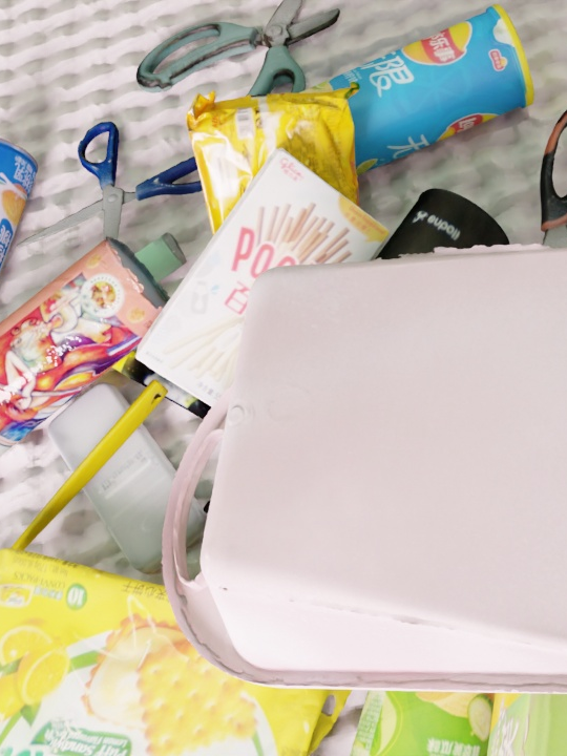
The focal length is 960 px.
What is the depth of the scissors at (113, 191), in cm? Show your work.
Edges: (19, 244), (193, 158)
Actual size parallel to the image plane ~ 14.4 cm
Size in the image = sqrt((193 - 19)**2 + (244 - 158)**2) = 194 px
Distance from the camera = focal length * actual size / size in the image = 960 * 14.4 / 194 = 71.3 cm
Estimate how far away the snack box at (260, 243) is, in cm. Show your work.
Edges: (332, 187), (172, 400)
Actual size parallel to the image plane ~ 16.7 cm
Size in the image = sqrt((332 - 172)**2 + (400 - 187)**2) = 266 px
Distance from the camera = focal length * actual size / size in the image = 960 * 16.7 / 266 = 60.3 cm
